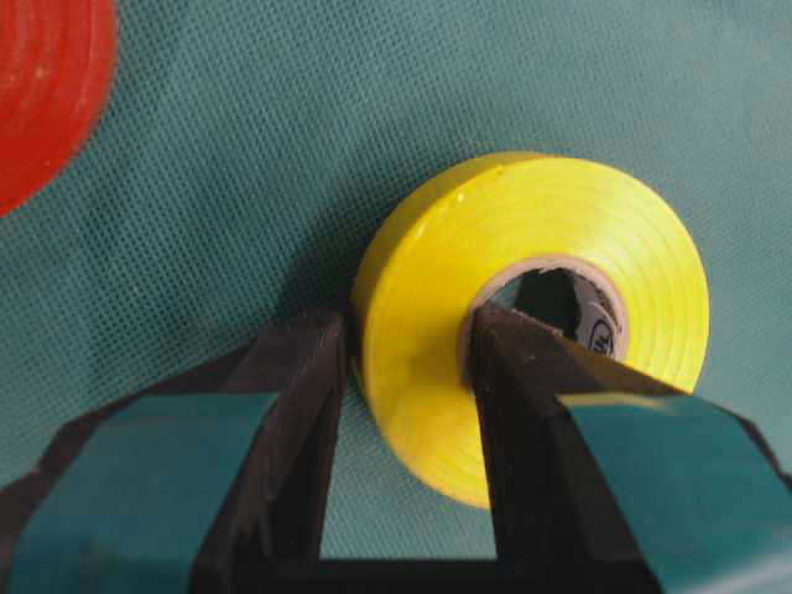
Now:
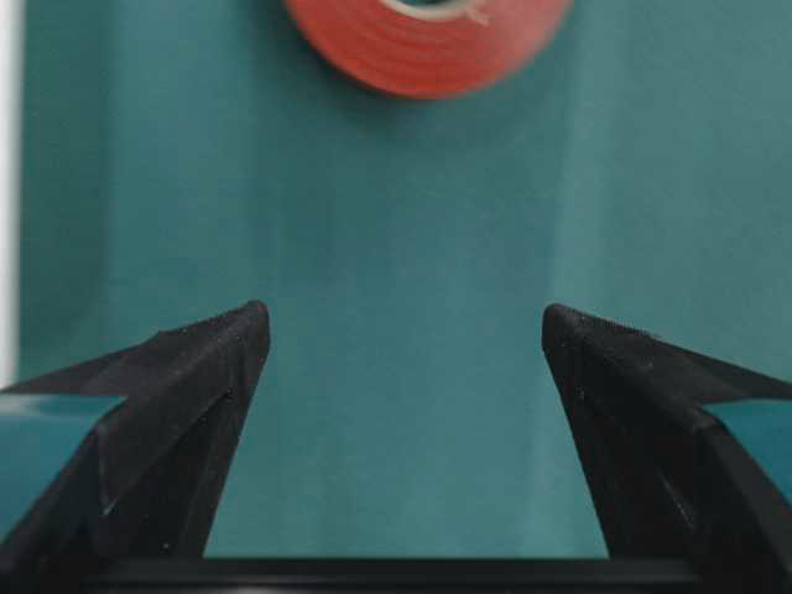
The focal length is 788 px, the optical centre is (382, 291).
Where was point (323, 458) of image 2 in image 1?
out of view
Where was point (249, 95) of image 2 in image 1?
out of view
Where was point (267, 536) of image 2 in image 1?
out of view
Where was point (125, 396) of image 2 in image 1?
on the gripper
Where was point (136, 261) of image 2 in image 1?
out of view
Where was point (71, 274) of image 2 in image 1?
out of view
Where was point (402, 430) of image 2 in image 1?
out of view
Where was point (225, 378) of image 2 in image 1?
on the gripper
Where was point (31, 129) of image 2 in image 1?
out of view
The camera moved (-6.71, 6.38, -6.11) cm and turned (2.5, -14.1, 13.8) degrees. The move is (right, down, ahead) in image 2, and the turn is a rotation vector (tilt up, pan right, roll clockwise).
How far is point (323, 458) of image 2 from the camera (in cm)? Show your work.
Match in image 1: out of view, so can't triangulate
Estimated depth ≈ 22.8 cm
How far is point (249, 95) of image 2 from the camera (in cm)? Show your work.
Match in image 1: out of view, so can't triangulate
Estimated depth ≈ 21.1 cm
